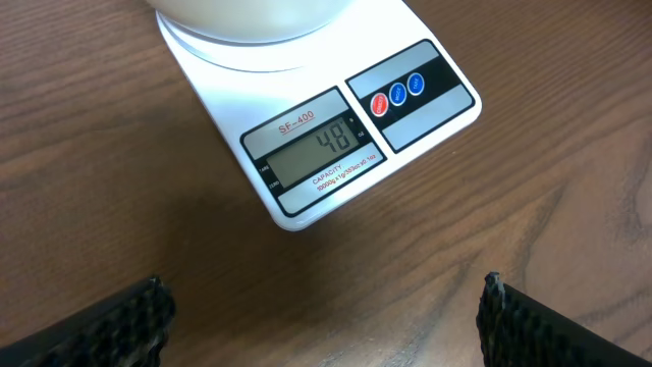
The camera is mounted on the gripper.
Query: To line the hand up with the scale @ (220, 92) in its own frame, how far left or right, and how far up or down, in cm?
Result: 6.2 centimeters left, then 3.6 centimeters up
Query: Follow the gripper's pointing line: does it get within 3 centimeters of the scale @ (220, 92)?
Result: no
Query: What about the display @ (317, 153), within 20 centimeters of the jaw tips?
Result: yes
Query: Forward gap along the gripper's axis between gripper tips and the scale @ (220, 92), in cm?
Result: about 12.6 centimeters
